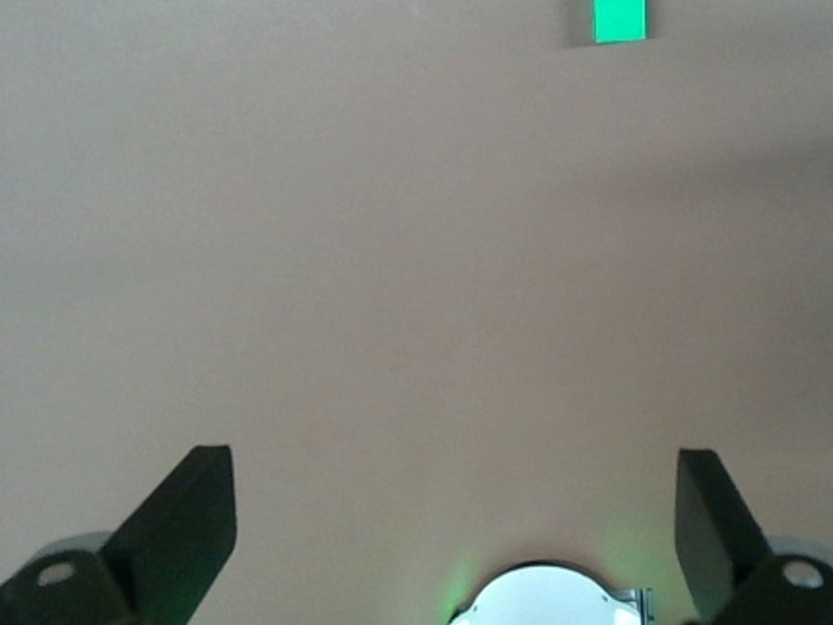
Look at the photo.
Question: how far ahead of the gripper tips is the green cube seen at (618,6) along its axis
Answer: 374 mm

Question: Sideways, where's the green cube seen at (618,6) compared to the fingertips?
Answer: 88 mm to the right

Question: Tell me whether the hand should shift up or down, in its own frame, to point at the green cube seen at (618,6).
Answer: up

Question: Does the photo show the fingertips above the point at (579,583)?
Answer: yes

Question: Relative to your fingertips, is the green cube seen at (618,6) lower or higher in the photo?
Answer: higher

